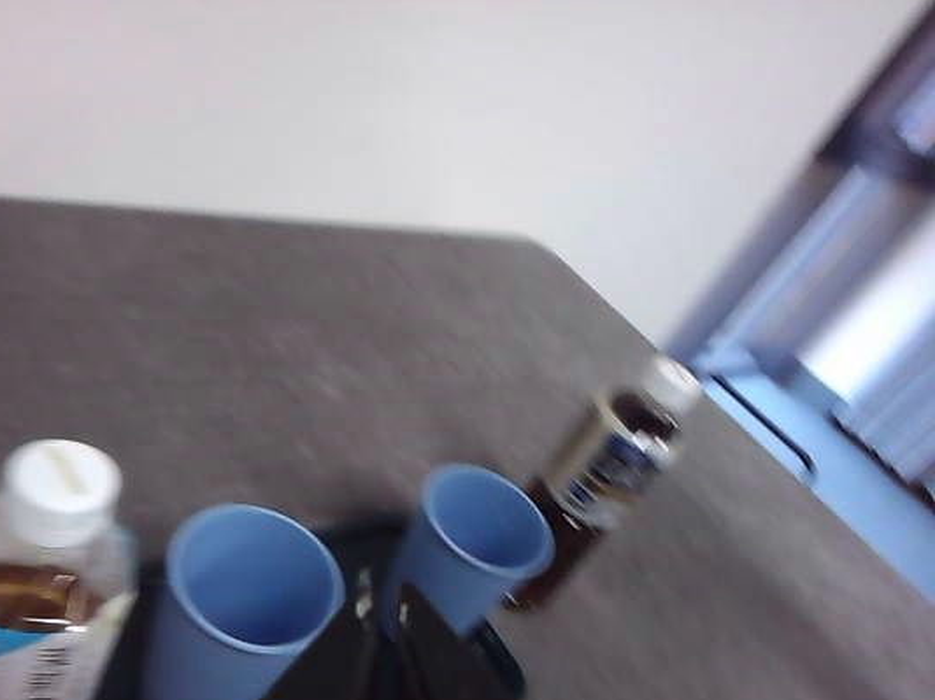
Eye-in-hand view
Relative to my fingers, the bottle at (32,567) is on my left.
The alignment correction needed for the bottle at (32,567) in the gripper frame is 11 cm left and 6 cm down.
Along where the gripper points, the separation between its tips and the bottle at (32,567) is 11 cm.
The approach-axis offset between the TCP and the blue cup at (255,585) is 26 cm.
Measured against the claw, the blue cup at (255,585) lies left.
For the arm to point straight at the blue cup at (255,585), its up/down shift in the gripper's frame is 16 cm down.
